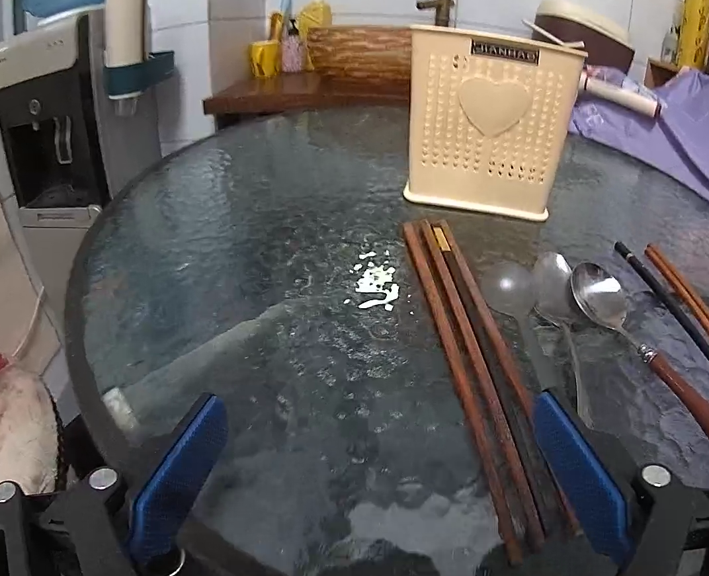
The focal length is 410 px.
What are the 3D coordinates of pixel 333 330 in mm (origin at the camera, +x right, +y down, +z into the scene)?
(-12, 24, 228)

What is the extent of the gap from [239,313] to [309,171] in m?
0.23

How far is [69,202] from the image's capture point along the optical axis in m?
0.75

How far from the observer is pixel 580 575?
0.11 meters

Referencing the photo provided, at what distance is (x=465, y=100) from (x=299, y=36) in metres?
0.93

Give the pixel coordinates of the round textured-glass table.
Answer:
(250, 245)

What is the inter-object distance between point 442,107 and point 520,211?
0.12 metres

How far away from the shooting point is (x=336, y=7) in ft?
3.38

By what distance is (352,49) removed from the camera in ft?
2.47

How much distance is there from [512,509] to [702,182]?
84.5 cm

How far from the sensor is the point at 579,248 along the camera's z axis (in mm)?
302

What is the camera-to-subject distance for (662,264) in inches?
10.79

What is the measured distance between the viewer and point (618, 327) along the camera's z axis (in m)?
0.22

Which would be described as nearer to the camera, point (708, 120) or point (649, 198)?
point (649, 198)

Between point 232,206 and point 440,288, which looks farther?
point 232,206

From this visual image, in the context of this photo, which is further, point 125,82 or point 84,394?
point 125,82

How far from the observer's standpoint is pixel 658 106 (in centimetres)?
60.8

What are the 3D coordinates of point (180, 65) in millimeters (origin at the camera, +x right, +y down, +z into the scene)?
(-428, -529, 809)

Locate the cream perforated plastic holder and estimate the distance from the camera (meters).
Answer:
(492, 126), 0.296 meters
